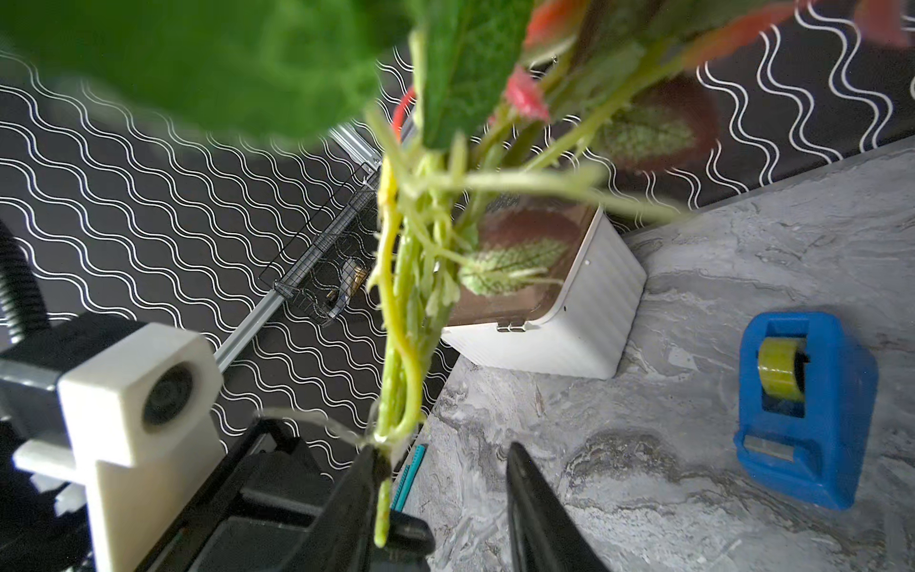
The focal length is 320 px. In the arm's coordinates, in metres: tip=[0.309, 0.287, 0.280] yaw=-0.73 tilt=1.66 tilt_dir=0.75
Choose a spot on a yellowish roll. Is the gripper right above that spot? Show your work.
Yellowish roll: pixel (779, 350)
Where the gripper would land: (446, 462)
Error right in the image ≈ 0.134 m
Error up in the image ≈ 0.131 m
Image right, in the arm's axes = (cos(yaw), sin(yaw)) = (cos(-0.73), sin(-0.73)) = (0.745, -0.667)
Image up, in the arm's axes = (-sin(yaw), cos(yaw)) = (0.667, 0.745)
Move = error right · image right + error up · image up = 0.134 · (0.745, -0.667) + 0.131 · (0.667, 0.745) = (0.187, 0.008) m
Target = tip + move = (0.309, 0.287) + (0.187, 0.008) = (0.496, 0.295) m
Length of the move = √(0.187² + 0.008²) = 0.187 m
Lined up (within 0.02 m)? 0.187 ≥ 0.02, so no
